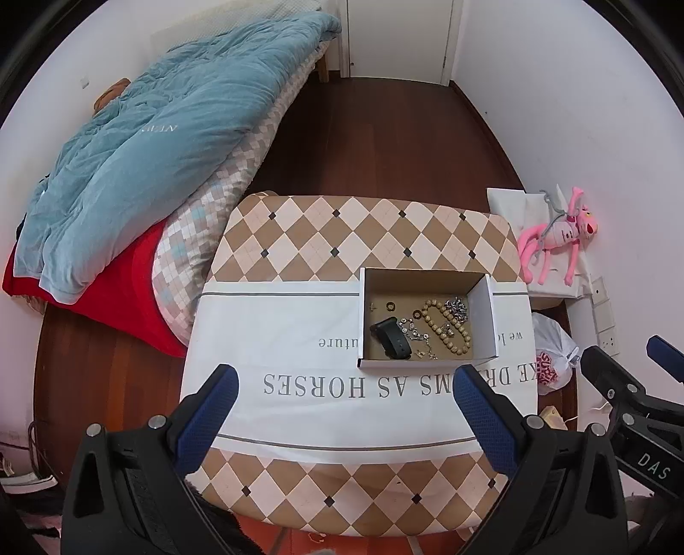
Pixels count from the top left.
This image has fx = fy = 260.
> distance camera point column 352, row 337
about 374 mm
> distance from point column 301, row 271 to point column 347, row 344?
about 139 mm
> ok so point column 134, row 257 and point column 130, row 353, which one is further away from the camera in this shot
point column 130, row 353
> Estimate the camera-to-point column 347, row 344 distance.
about 369 mm
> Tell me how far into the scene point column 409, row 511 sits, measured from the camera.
about 261 mm
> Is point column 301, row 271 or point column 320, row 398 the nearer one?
point column 320, row 398
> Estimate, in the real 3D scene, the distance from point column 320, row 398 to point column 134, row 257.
about 421 mm
